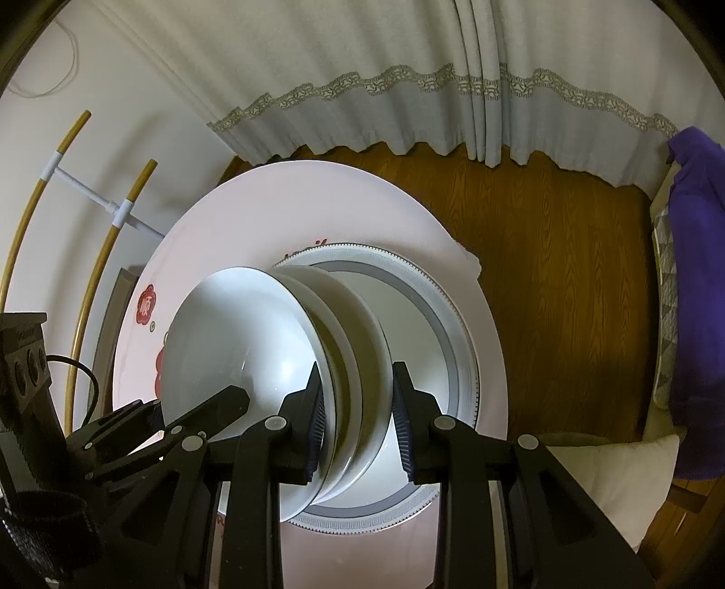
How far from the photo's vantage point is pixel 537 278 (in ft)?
2.554

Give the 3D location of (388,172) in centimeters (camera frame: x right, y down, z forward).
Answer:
(13.7, -54.1, 111.4)

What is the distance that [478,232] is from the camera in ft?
2.942

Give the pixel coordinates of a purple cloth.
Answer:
(698, 317)

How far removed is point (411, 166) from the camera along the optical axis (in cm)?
108.0

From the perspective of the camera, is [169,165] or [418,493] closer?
[418,493]

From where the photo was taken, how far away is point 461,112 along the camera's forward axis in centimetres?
76.7

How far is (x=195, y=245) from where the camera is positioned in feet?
1.098

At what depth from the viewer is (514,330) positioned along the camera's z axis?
76.3 cm

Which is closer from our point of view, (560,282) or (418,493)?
(418,493)

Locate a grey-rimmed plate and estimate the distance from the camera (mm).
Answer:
(444, 308), 153 mm

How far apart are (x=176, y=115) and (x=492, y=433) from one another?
6.036ft

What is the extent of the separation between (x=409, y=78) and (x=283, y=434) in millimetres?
1069

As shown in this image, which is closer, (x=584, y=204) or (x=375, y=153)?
(x=584, y=204)

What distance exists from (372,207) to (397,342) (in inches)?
5.21

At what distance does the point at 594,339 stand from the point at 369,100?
1146 mm

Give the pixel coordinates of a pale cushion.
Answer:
(602, 466)

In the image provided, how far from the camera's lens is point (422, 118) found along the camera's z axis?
90.5 cm

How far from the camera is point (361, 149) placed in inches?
46.41

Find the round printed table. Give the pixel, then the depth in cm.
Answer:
(254, 204), 31.0 cm

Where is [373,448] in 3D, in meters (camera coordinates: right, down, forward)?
(0.006, 0.059, 0.099)
